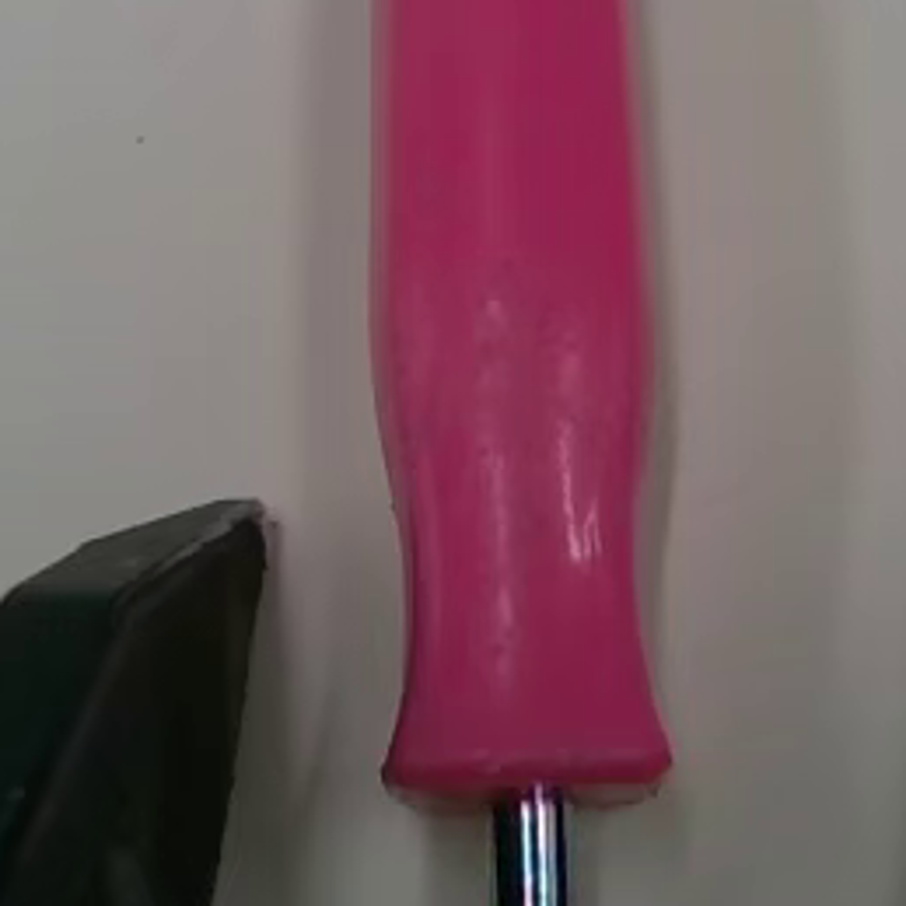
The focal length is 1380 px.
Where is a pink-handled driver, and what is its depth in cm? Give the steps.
Pixel: (508, 271)
Edges: (393, 493), (637, 486)
Size in the image = sqrt((637 - 393)^2 + (493 - 486)^2) = 244 px
Physical size ≈ 1.7 cm
Distance = focal length * physical size / size in the image = 1380 * 1.7 / 244 = 9.6 cm
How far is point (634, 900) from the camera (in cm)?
9.7
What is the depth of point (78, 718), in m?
0.07
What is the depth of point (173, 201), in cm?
11.8
